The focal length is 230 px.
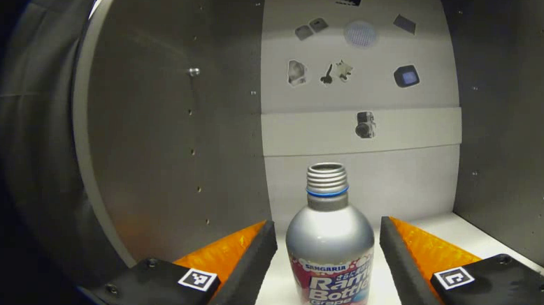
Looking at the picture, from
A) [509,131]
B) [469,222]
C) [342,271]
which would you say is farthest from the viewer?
[469,222]

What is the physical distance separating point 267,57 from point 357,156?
24.1 cm

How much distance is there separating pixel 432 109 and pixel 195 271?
0.40 meters

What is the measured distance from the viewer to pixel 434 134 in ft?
0.98

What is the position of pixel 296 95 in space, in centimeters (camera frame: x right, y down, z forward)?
(3.8, -10.4, 34.7)

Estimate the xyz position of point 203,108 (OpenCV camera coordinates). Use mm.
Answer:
(-61, -41, 185)

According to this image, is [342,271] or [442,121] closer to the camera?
[342,271]

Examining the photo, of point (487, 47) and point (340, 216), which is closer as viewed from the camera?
point (340, 216)

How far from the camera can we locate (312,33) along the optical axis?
12.85 inches

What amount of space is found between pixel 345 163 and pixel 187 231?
0.27 metres

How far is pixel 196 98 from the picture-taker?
6.83 inches

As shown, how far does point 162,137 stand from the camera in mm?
135

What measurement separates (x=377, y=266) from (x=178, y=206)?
0.25m

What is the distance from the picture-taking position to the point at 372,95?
0.32 m

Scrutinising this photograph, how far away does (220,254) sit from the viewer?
0.12 metres

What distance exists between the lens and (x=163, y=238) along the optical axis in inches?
4.84

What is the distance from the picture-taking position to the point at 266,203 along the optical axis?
1.171ft

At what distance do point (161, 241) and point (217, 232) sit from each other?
7.9 centimetres

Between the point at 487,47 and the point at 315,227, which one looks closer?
the point at 315,227

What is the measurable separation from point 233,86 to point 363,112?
0.20m

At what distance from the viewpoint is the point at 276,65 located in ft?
1.14

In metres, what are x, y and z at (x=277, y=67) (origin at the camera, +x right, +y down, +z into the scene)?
(0.005, -0.159, 0.347)

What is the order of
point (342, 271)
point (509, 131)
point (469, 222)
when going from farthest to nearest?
point (469, 222)
point (509, 131)
point (342, 271)
